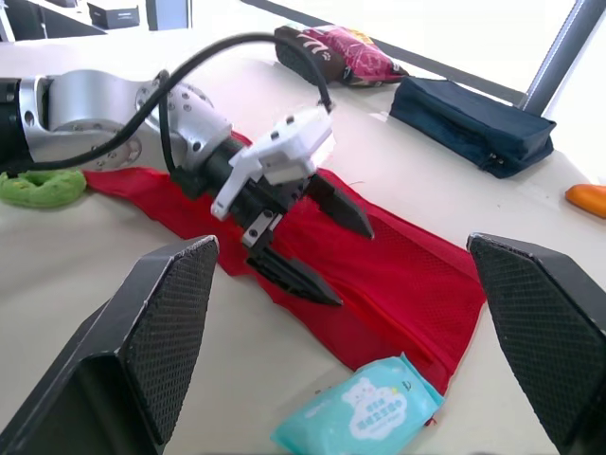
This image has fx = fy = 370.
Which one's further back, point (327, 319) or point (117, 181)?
It's point (117, 181).
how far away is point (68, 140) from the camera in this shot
Roughly 23.7 cm from the viewpoint.
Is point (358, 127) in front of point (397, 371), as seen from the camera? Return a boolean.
False
